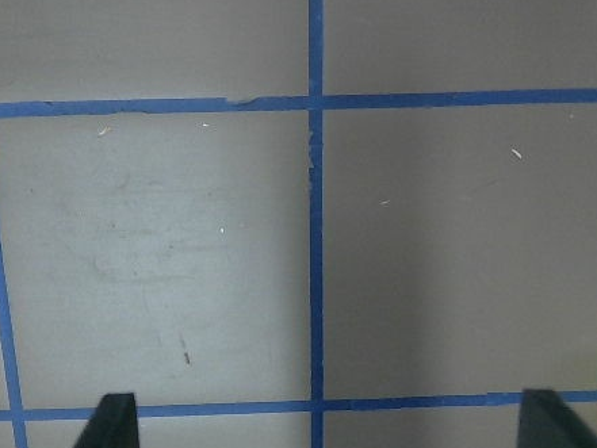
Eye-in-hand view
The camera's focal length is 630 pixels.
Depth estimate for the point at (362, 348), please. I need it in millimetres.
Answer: 498 millimetres from the camera.
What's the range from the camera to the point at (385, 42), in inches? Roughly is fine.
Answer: The point at (385, 42) sits about 18 inches away.
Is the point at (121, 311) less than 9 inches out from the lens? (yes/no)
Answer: No.
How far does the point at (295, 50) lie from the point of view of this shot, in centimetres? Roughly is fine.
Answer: About 45 centimetres.
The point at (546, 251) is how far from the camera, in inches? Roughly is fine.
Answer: Looks like 19 inches.
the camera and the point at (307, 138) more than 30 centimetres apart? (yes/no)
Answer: Yes.
